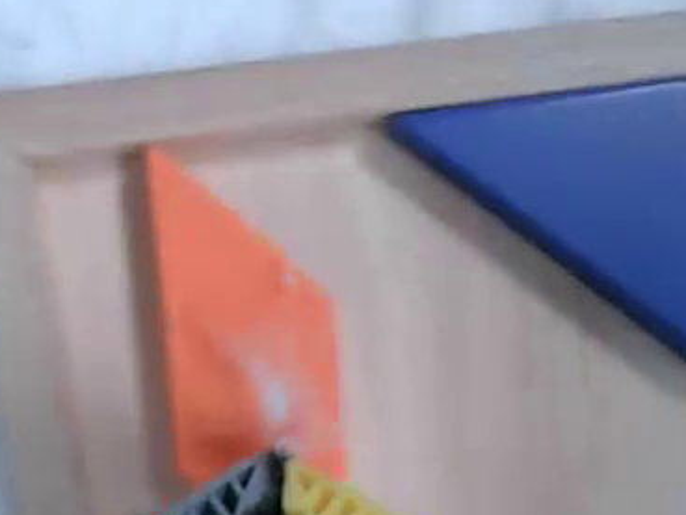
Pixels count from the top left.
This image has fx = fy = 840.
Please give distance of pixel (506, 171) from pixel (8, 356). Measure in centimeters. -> roughly 7.1 centimeters
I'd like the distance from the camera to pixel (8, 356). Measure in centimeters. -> Looks like 11.2 centimeters.
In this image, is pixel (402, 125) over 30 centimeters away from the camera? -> Nope.
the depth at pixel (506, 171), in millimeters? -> I'd estimate 114 millimeters.
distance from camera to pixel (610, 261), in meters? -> Looks like 0.116 meters.
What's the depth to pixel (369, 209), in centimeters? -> 11.9 centimeters.
